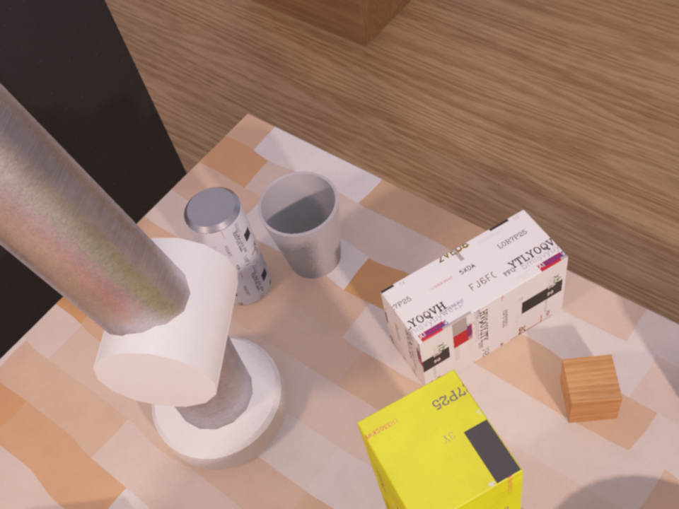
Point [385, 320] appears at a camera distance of 32 inches.
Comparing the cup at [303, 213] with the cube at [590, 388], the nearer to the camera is the cube.
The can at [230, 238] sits 30 inches from the camera.
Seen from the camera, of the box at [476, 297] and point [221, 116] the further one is point [221, 116].
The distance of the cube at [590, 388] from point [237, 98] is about 62 inches.
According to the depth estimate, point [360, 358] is 31 inches from the camera.
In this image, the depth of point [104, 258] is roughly 22 inches.
